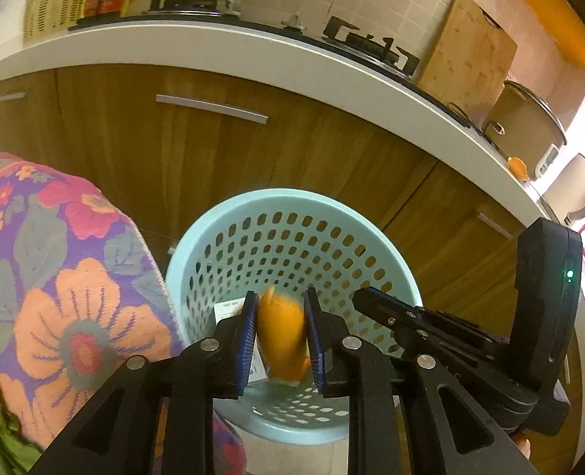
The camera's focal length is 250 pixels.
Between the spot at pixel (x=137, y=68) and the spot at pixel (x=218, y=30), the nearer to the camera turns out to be the spot at pixel (x=218, y=30).
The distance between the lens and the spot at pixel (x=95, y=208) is 146 millimeters.
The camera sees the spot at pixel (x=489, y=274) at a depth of 464 millimeters.
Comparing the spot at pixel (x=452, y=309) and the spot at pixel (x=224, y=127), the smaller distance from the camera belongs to the spot at pixel (x=224, y=127).
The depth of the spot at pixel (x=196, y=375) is 60 millimeters.
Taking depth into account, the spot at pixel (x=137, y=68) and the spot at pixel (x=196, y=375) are 327 millimeters apart.
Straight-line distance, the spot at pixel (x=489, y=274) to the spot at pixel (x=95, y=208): 732 millimeters.
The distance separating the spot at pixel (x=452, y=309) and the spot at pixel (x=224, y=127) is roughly 743 millimeters.
